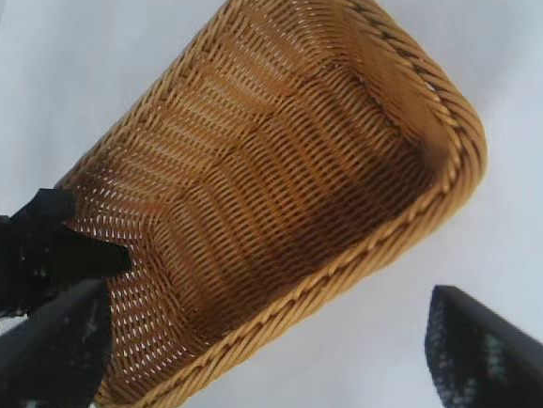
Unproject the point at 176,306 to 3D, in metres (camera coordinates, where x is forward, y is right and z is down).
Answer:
(0.371, -0.073, 0.078)

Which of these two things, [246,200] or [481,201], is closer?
[481,201]

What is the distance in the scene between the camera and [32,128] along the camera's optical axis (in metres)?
0.55

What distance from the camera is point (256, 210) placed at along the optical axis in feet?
1.17

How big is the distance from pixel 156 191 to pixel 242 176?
72 mm

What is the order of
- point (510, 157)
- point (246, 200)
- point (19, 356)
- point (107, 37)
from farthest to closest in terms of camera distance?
point (107, 37) > point (246, 200) > point (510, 157) > point (19, 356)

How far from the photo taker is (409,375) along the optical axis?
0.28 m

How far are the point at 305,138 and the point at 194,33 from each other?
16.5cm

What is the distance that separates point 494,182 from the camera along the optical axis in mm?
275

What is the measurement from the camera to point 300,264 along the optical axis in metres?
0.33

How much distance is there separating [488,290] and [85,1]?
503mm

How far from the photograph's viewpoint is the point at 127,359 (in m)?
0.32

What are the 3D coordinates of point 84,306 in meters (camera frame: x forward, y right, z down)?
(0.103, -0.040, 0.022)

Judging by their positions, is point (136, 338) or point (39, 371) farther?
point (136, 338)

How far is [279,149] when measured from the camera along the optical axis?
13.94 inches

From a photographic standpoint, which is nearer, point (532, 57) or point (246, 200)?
point (532, 57)

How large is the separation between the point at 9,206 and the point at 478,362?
554 millimetres

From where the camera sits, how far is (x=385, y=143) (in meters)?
0.31

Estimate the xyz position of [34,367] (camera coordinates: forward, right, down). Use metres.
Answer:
(0.084, -0.041, 0.028)

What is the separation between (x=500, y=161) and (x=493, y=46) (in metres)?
0.07

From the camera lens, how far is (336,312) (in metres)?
0.31

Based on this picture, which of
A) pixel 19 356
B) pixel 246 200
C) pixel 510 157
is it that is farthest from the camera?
pixel 246 200

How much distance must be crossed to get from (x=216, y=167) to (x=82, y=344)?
285 millimetres
